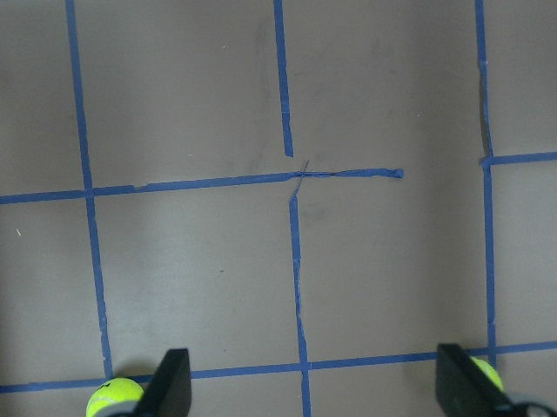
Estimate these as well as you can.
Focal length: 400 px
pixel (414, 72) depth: 48.0 cm
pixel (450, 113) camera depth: 48.5 cm
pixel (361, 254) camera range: 49.8 cm
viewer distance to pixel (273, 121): 48.2 cm
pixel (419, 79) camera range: 48.1 cm
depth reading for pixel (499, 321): 50.8 cm
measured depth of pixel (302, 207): 49.2 cm
